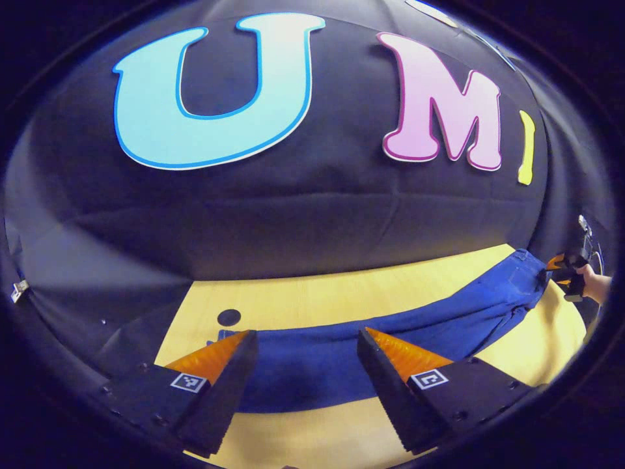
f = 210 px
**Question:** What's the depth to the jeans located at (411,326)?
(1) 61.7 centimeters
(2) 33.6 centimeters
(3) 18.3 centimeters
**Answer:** (2)

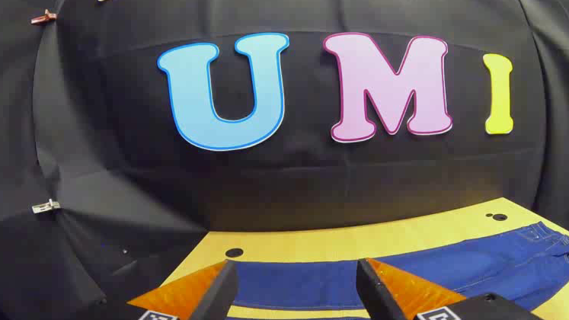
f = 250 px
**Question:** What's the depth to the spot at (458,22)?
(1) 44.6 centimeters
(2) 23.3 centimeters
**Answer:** (1)

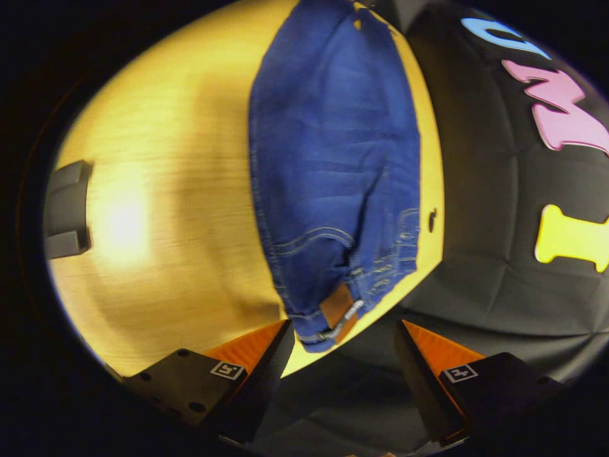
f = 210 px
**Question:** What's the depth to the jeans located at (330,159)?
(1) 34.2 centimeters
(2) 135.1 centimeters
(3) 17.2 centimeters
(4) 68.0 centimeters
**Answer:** (3)

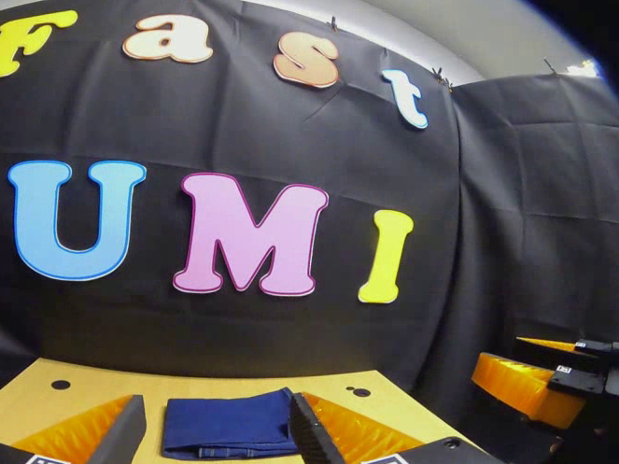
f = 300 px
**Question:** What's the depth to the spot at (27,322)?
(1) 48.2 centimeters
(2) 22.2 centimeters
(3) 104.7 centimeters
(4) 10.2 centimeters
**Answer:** (1)

